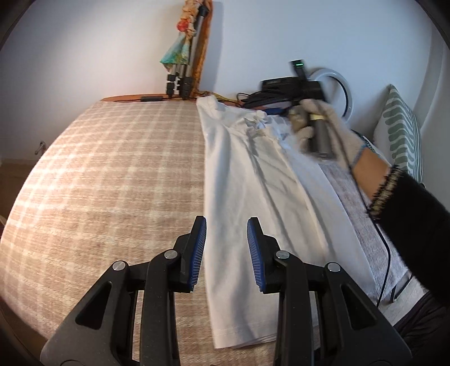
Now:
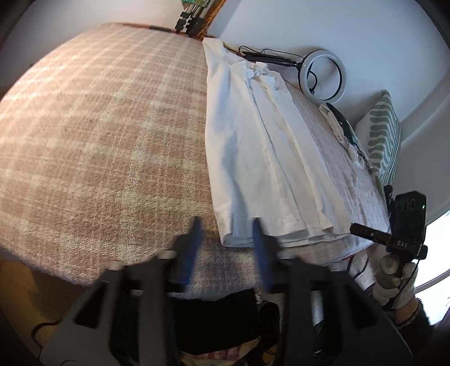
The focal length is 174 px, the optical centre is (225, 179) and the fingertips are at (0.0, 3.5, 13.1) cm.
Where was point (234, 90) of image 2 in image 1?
[235, 164]
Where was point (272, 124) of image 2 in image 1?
[282, 193]
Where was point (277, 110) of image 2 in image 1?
[286, 170]
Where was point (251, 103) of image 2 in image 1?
[255, 175]
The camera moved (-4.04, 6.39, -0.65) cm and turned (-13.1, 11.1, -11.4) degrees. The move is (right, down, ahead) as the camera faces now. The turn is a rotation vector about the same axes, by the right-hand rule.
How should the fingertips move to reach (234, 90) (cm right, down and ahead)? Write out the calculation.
In image 1: (235, 164)
Lens distortion: too large to triangulate
Depth ≈ 26.6 cm
Right of the camera ≈ 1.6 cm
Down from the camera ≈ -15.0 cm
From the fingertips = (right, down, depth) − fingertips = (1.6, -15.0, 26.6) − (0.0, 3.5, 13.1) = (1.6, -18.5, 13.5) cm
If I closed now, would that point be between the fingertips? no
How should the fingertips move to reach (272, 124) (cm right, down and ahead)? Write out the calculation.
In image 1: (282, 193)
Lens distortion: too large to triangulate
Depth ≈ 26.7 cm
Right of the camera ≈ 7.7 cm
Down from the camera ≈ -9.1 cm
From the fingertips = (right, down, depth) − fingertips = (7.7, -9.1, 26.7) − (0.0, 3.5, 13.1) = (7.7, -12.6, 13.6) cm
If I closed now, would that point be between the fingertips? no
